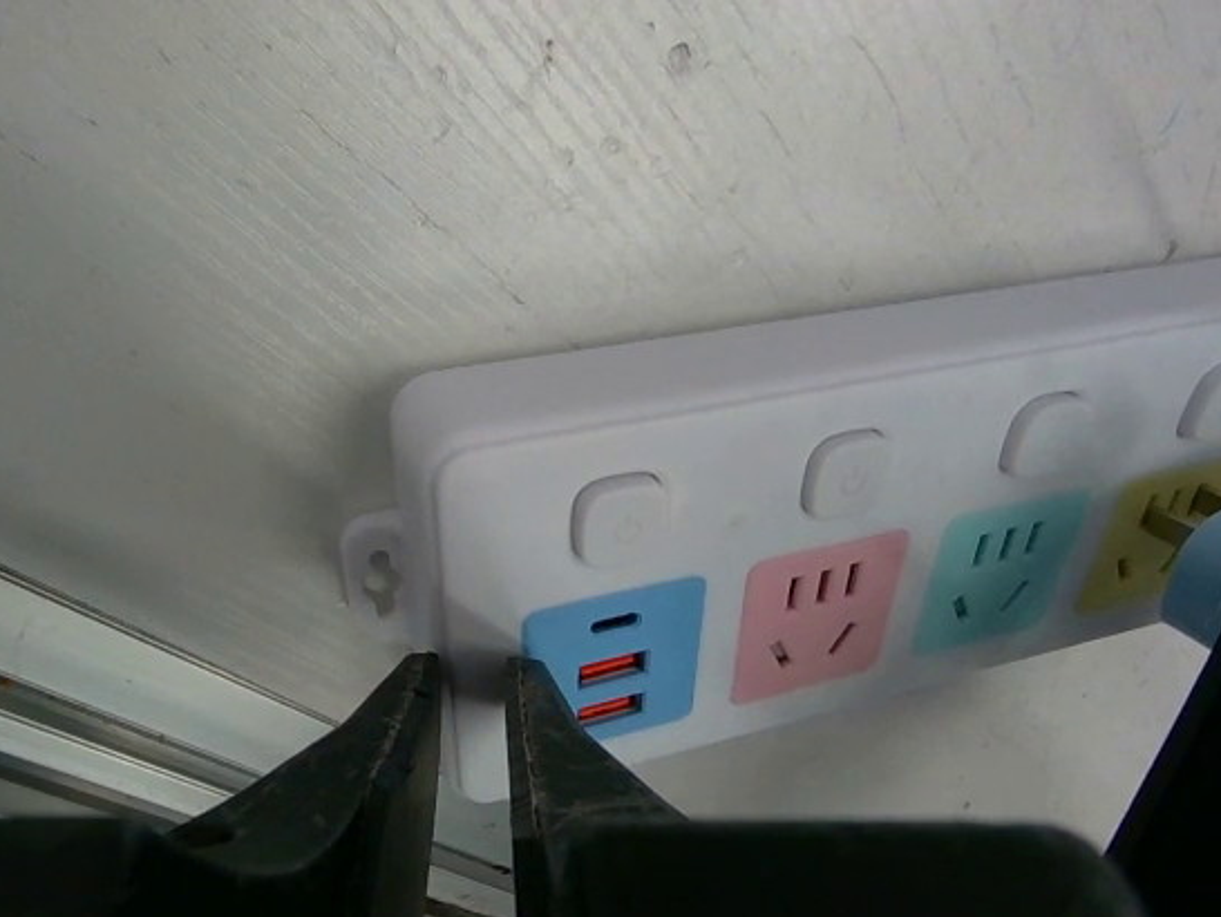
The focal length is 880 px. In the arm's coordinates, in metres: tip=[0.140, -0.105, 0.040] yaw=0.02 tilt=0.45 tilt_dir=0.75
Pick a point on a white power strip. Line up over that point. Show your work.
White power strip: at (741, 531)
Spot straight below the gripper: (461, 643)
Gap right in the picture ≈ 0.048 m
Gap up in the picture ≈ 0.016 m
Picture right, in the arm's axes = (cos(yaw), sin(yaw)) = (cos(0.02), sin(0.02)) = (1.000, 0.020)
Picture up, in the arm's axes = (-sin(yaw), cos(yaw)) = (-0.020, 1.000)
Move = gap right × picture right + gap up × picture up = 0.048 × (1.000, 0.020) + 0.016 × (-0.020, 1.000) = (0.048, 0.017) m
Goal = tip + move = (0.140, -0.105) + (0.048, 0.017) = (0.188, -0.088) m
Length of the move = √(0.048² + 0.017²) = 0.051 m
Lined up to begin with (within 0.02 m)? 0.051 ≥ 0.02, so no
